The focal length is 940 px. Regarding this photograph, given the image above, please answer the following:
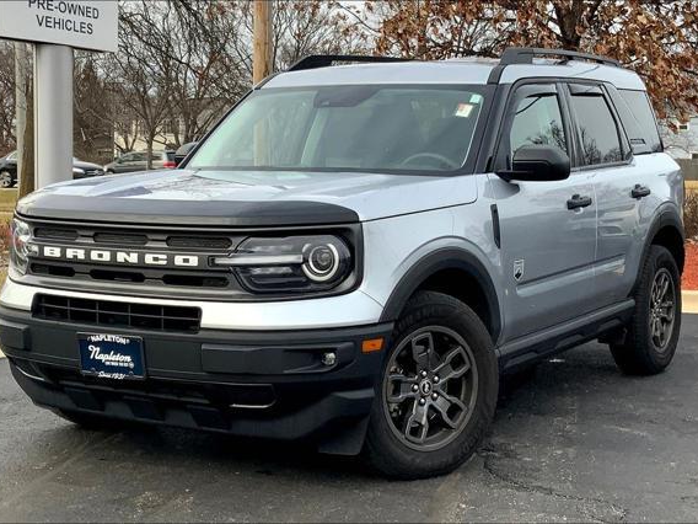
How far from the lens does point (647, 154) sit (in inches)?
260

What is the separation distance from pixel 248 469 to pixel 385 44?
10.3m

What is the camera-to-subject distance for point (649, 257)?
6.37m

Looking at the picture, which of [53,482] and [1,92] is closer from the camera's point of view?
[53,482]

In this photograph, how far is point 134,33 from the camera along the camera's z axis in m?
16.6

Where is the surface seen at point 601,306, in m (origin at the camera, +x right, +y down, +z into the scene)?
(1.54, 0.27, 5.76)

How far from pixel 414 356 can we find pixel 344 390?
0.51 m

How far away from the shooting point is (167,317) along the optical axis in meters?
3.76

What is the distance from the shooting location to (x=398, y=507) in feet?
12.7

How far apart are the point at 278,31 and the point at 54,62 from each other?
837 inches

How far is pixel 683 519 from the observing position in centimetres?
386

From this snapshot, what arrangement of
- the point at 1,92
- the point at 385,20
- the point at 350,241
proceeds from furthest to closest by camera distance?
the point at 1,92 → the point at 385,20 → the point at 350,241

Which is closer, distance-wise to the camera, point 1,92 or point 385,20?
point 385,20

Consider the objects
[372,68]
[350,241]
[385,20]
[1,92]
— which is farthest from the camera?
[1,92]

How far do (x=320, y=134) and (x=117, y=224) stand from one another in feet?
5.42

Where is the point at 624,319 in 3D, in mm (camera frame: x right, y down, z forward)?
(1789, 371, 6118)

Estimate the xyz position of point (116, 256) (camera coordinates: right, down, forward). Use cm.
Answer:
(-96, -2, 385)

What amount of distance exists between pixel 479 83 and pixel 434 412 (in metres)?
1.87

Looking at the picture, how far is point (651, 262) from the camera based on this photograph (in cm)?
635

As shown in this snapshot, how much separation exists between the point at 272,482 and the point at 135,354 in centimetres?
89

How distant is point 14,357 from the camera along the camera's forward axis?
415 cm

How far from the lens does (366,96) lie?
5.27 metres

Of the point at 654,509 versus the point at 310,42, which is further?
the point at 310,42
